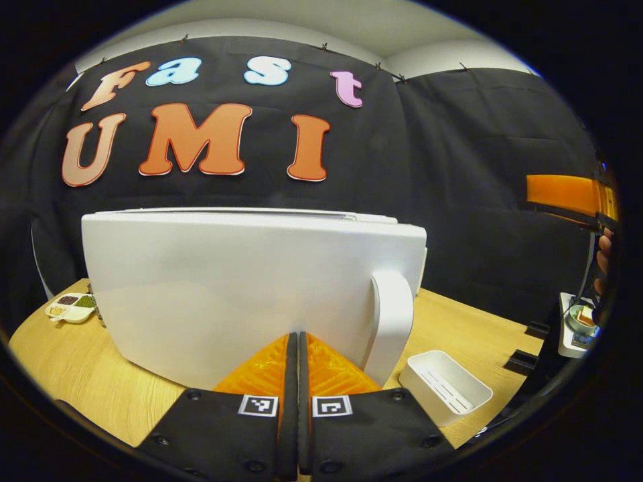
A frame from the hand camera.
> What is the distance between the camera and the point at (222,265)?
Close to 4.8 inches.
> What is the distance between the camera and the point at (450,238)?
Close to 33.9 inches.
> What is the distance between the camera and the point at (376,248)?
Close to 5.1 inches.
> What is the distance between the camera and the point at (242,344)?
Close to 5.2 inches.
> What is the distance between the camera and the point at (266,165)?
Close to 26.9 inches.
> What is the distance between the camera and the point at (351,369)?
Close to 3.7 inches.
